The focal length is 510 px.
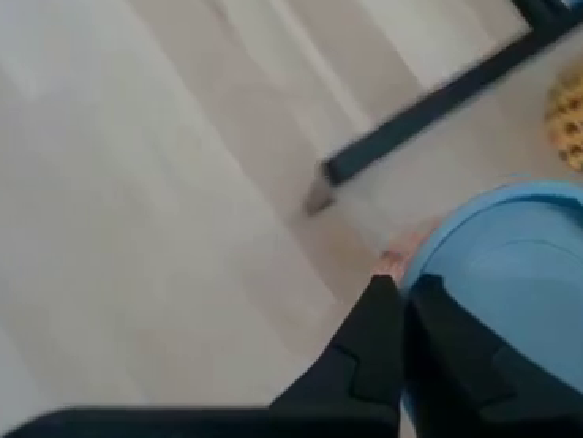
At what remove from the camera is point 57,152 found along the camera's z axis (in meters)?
0.370

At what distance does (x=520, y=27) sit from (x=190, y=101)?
9.98 inches

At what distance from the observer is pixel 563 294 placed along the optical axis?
0.106 m

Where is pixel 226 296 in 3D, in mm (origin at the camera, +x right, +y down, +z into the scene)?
(-43, 53, 363)

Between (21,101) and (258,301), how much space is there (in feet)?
0.700

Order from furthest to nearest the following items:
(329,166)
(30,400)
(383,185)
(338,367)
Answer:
(30,400)
(383,185)
(329,166)
(338,367)

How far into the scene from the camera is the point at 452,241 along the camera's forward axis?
0.105 metres

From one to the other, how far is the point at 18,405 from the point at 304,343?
0.627 ft

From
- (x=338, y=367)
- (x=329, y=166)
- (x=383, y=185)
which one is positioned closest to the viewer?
(x=338, y=367)

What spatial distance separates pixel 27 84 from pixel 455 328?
1.244 ft

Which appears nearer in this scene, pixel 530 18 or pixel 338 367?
pixel 338 367

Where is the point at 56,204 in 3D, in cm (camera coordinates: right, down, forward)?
(-15.8, -1.0, 36.8)

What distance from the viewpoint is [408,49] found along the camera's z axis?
0.370 metres

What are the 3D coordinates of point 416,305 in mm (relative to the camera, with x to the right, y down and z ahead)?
(21, 15, 84)

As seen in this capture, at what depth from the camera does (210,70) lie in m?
0.372

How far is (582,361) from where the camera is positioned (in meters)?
0.106

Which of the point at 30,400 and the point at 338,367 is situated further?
the point at 30,400

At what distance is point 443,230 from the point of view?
0.101m

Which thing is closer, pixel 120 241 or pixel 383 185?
pixel 383 185

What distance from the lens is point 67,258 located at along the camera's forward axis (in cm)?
36.6

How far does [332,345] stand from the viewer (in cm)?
7.0

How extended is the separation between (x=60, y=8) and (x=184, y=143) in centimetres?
12.9
